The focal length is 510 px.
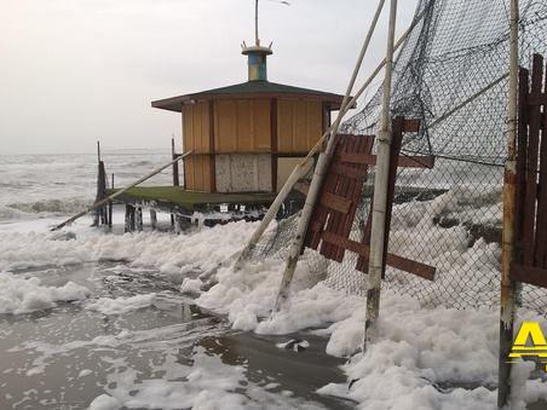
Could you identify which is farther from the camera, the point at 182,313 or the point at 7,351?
the point at 182,313

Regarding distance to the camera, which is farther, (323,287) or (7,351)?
(323,287)

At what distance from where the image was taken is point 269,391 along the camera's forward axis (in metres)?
4.41

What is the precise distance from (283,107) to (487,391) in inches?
417

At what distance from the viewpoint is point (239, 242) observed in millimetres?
10145

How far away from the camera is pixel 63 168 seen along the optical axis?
5563cm

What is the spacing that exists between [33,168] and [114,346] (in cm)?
5563

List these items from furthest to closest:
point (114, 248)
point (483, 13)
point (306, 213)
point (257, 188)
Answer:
point (257, 188), point (114, 248), point (306, 213), point (483, 13)

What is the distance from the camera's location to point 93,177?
48.0m

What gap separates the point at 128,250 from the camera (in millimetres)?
11426

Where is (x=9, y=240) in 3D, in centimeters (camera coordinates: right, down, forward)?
(-659, 88, 1278)

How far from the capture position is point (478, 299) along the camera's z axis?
599 centimetres

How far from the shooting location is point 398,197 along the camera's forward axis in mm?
12708

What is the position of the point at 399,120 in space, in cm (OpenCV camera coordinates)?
(123, -82, 488)

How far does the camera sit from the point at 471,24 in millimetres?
5016

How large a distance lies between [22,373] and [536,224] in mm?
4829

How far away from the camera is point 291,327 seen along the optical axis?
19.3 feet

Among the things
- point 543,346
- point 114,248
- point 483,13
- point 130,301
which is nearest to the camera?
point 543,346

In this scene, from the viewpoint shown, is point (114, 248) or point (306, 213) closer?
point (306, 213)

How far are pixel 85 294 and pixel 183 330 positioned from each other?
258 cm

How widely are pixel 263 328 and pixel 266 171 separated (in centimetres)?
828

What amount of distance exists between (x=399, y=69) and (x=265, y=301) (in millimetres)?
3266

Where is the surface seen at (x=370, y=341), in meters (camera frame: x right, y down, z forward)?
(0.93, 1.31, 4.81)
